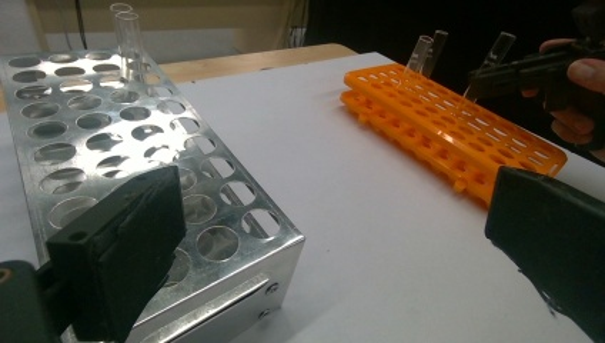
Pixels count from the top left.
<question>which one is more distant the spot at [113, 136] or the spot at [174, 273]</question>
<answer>Of the two, the spot at [113, 136] and the spot at [174, 273], the farther is the spot at [113, 136].</answer>
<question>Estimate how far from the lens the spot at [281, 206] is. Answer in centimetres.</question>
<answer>From the lens, the spot at [281, 206] is about 26.6 cm away.</answer>
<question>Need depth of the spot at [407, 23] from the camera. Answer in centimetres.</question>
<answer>From the viewpoint of this photo, the spot at [407, 23] is 120.9 cm away.</answer>
